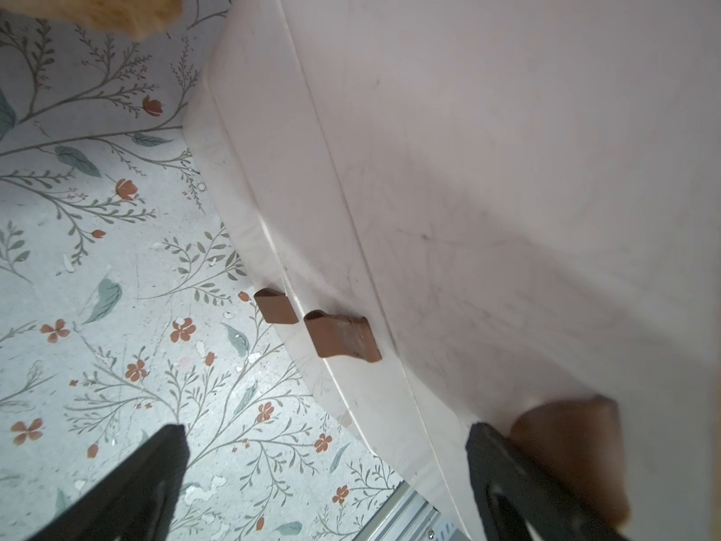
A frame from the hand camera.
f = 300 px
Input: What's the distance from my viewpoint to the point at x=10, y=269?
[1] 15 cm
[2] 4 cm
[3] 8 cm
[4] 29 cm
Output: 1
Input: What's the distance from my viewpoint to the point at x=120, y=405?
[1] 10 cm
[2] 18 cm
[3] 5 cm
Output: 2
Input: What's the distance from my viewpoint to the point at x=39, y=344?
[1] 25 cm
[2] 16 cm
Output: 2
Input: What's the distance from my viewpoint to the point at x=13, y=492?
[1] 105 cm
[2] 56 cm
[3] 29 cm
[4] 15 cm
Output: 4
